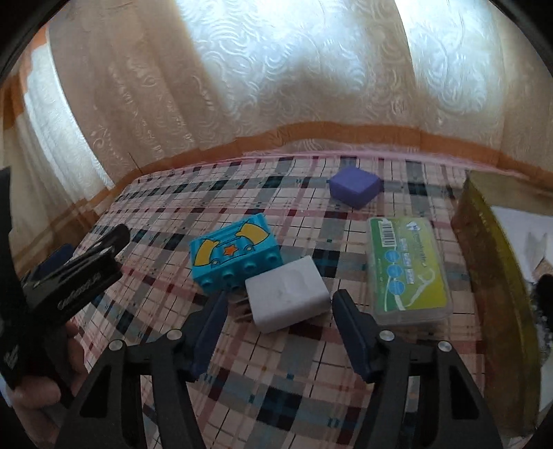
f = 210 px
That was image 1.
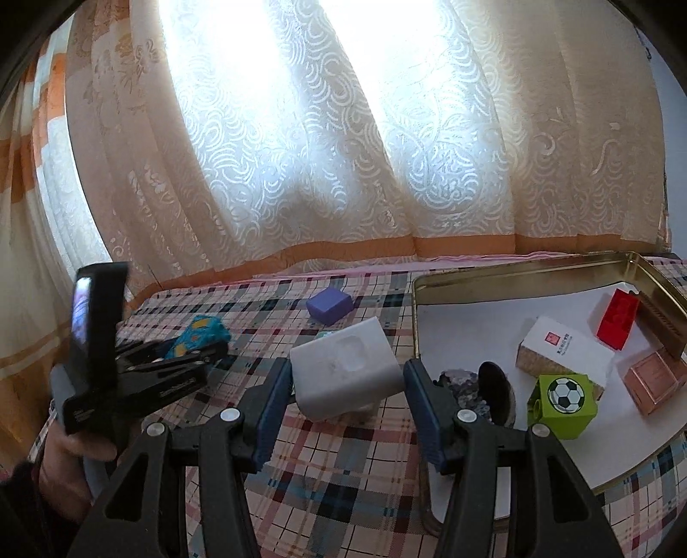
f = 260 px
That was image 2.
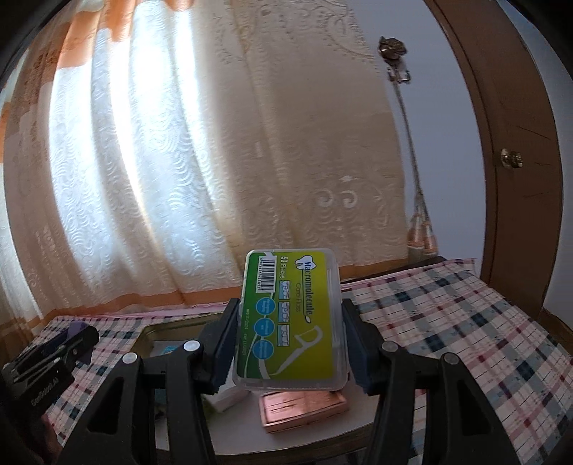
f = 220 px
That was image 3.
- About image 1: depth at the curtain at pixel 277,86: 25cm
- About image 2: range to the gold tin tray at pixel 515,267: 21cm
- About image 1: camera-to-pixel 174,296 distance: 17cm
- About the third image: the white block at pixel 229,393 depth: 17cm
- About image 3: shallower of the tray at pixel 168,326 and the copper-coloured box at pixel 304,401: The copper-coloured box
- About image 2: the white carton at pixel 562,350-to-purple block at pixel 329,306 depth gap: 15cm
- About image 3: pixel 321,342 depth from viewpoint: 9cm
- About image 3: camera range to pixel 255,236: 36cm
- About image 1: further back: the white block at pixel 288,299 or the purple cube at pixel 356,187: The purple cube
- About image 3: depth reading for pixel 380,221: 35cm
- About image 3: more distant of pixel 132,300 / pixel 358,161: Pixel 132,300
